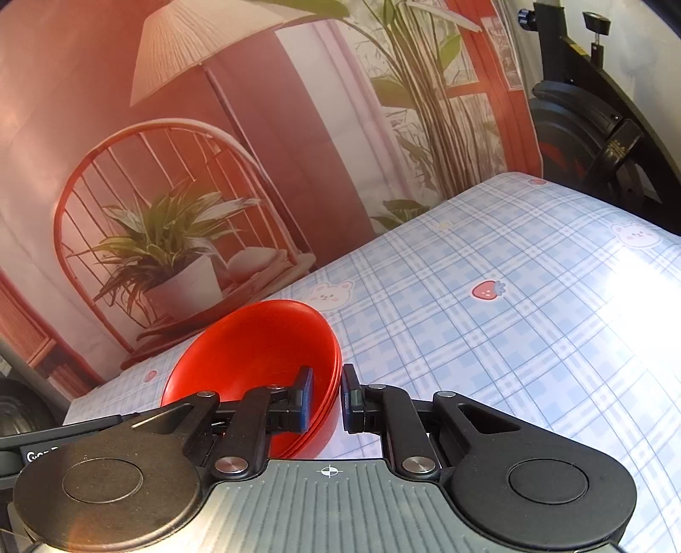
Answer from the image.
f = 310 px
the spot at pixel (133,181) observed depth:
39.7 cm
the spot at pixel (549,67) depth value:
39.7 cm
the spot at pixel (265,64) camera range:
35.0 cm
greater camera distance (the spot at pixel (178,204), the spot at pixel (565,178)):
the spot at pixel (565,178)
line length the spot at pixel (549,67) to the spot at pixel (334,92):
47.3 cm
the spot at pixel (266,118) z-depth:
39.7 cm
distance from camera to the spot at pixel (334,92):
39.6 cm
